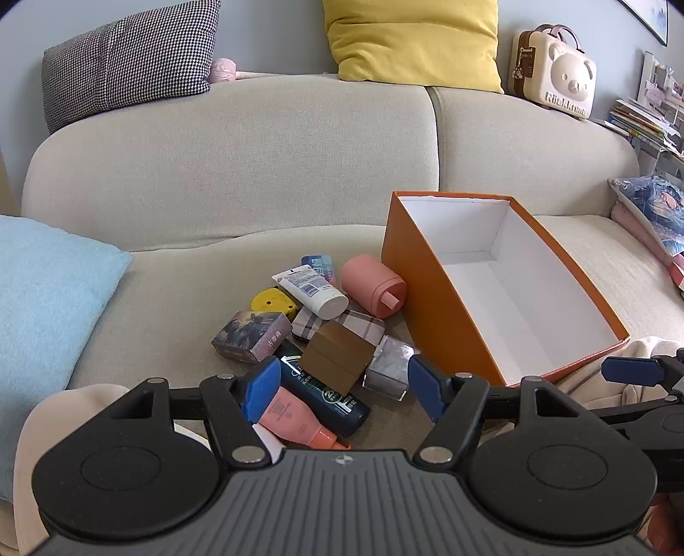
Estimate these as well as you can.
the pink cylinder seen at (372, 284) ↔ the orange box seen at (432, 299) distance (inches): 3
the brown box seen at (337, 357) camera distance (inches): 12
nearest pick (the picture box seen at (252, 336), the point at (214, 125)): picture box seen at (252, 336)
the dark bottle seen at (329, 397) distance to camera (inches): 12
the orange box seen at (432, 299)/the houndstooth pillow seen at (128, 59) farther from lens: houndstooth pillow
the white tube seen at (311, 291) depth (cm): 38
